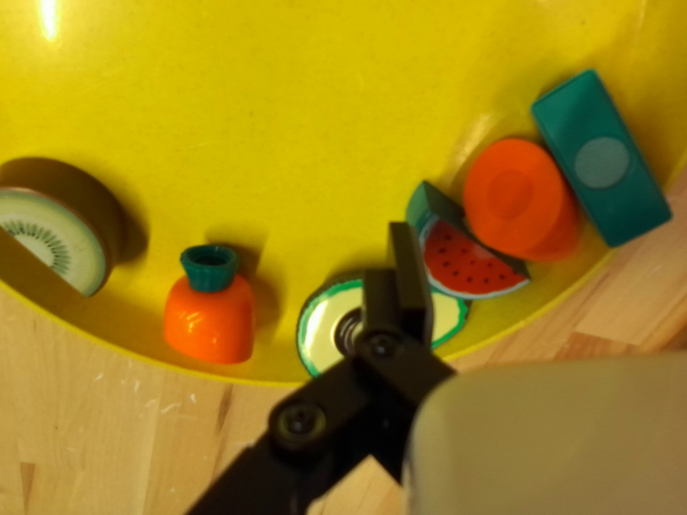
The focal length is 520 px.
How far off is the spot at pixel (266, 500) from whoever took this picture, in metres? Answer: About 0.083 m.
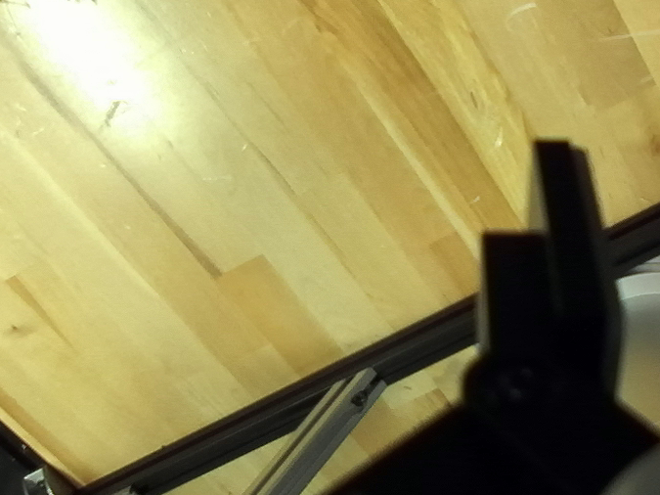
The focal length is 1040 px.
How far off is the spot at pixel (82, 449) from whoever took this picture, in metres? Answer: About 0.722 m.
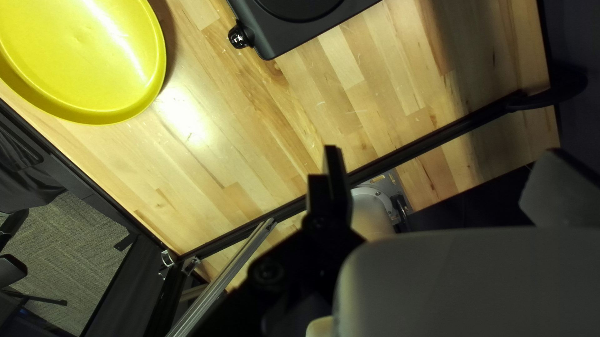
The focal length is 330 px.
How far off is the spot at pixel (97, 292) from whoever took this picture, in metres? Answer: About 2.148 m.
